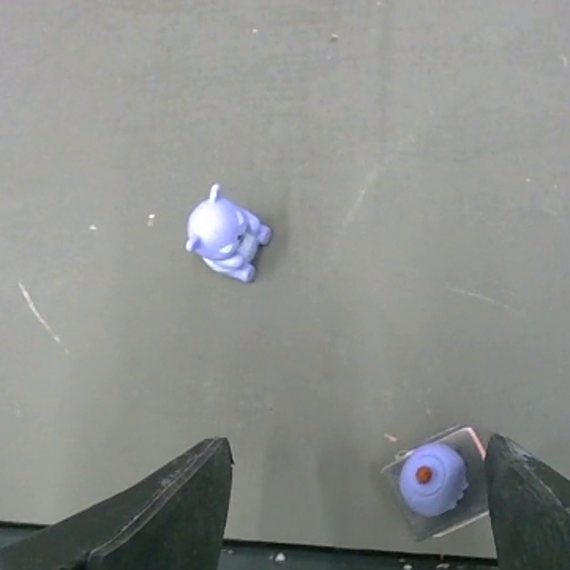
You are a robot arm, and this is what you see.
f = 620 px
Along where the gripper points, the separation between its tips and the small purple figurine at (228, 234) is 6.1 cm.
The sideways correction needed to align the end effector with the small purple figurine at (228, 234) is 3.6 cm left.
